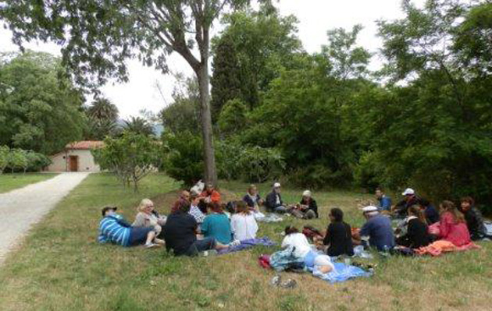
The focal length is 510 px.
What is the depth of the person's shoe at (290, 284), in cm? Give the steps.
Opposite edges: (281, 283), (297, 283)
Actual span across the line of sight ≈ 21.5 cm
Apparent span = 297 - 281 = 16 px
Depth = focal length · actual span / apparent span = 510 · 21.5 / 16 = 685.3 cm
